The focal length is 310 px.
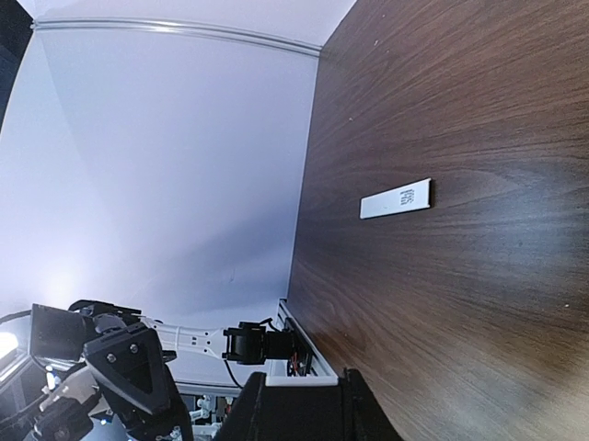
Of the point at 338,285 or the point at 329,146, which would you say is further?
the point at 329,146

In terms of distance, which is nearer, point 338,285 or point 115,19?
point 338,285

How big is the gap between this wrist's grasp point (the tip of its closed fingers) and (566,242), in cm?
17.3

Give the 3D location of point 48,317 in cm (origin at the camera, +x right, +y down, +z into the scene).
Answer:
(-24.8, 9.8, 22.8)

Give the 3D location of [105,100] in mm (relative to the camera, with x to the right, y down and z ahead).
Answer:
(-531, -325, 701)

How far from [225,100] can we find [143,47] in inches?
12.03

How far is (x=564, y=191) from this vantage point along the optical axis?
5.72 inches

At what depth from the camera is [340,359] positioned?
425 mm

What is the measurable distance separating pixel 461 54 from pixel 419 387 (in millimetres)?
324

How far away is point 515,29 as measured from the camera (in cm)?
17.8

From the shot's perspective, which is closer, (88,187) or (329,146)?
(329,146)

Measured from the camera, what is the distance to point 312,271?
2.002ft

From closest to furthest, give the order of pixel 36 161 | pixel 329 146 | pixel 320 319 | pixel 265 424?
pixel 265 424 < pixel 320 319 < pixel 329 146 < pixel 36 161

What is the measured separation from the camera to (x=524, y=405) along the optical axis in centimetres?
14.2

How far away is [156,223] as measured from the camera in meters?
0.755

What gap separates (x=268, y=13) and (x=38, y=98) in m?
0.710

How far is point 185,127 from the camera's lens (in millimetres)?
759

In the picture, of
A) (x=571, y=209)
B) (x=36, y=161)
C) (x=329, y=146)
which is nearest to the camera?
(x=571, y=209)

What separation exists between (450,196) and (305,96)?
2.170 ft

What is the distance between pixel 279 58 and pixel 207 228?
0.515 m

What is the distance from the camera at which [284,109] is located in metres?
0.816

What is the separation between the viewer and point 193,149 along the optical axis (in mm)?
768

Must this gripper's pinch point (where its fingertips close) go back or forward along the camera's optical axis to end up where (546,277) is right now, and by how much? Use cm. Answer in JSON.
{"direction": "forward", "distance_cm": 6.1}

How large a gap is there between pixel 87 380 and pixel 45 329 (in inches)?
2.54

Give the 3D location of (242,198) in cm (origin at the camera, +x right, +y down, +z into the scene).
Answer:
(-14.7, -5.2, 80.3)

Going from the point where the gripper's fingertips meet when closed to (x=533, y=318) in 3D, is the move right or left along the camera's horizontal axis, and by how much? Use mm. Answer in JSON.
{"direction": "right", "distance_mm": 151}

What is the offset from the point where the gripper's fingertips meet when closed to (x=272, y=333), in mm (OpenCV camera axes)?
(-56, 182, 525)
